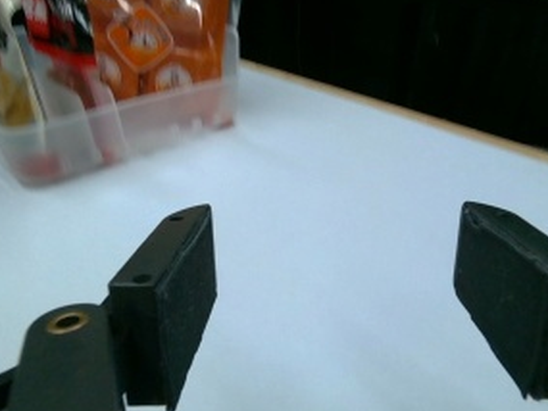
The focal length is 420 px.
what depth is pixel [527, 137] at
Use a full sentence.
Pixel [527, 137] appears at a camera distance of 78.0 inches.

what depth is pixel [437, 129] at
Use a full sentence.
Pixel [437, 129] appears at a camera distance of 17.5 inches.

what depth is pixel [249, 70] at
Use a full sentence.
Pixel [249, 70] appears at a camera distance of 25.0 inches.

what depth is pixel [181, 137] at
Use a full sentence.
Pixel [181, 137] appears at a camera distance of 16.0 inches.

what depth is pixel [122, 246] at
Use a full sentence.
Pixel [122, 246] appears at a camera distance of 10.8 inches.

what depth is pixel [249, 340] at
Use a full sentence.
Pixel [249, 340] appears at a camera distance of 8.3 inches.

